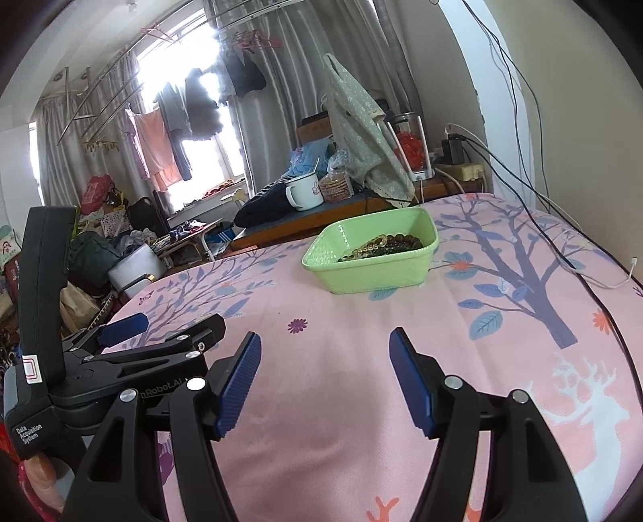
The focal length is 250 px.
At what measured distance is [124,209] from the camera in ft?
6.18

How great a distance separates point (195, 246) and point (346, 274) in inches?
69.14

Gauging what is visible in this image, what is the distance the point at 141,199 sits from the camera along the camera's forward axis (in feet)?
5.99

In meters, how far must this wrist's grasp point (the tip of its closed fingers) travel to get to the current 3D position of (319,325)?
0.15

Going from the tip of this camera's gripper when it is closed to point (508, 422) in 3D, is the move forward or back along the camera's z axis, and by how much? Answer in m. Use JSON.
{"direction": "back", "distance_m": 0.079}

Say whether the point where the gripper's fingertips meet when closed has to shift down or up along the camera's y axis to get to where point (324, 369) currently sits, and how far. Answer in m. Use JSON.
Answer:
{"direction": "down", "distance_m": 0.054}

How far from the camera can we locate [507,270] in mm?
238

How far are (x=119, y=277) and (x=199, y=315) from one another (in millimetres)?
1528

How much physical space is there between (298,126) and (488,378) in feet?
5.65

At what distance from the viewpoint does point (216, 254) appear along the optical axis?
6.171 feet

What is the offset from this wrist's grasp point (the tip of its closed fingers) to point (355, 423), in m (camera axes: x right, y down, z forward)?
(0.024, 0.078, 0.032)

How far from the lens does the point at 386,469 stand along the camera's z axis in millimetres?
121

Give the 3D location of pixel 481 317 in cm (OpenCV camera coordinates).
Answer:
(15.4, 4.3, 20.2)

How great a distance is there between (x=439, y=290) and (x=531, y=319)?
11.5cm

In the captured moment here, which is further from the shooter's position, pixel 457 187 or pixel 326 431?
pixel 457 187

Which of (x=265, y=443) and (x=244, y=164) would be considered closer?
(x=265, y=443)

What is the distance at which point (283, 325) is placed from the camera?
30.1cm

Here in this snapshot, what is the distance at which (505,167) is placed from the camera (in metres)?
0.38

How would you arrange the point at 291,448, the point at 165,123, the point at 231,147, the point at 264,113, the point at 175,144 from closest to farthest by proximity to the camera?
the point at 291,448
the point at 165,123
the point at 175,144
the point at 264,113
the point at 231,147

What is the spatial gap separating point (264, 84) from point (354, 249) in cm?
148.9

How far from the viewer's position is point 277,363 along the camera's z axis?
0.24 m

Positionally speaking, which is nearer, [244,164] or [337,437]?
[337,437]

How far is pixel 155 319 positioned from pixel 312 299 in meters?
0.38

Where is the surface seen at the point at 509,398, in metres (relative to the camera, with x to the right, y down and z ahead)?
(0.064, 0.043, 0.058)

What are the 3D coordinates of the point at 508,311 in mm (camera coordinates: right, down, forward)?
(183, 38, 192)

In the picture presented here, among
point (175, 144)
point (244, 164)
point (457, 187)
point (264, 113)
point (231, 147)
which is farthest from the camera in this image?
point (231, 147)

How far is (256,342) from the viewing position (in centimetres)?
11.2
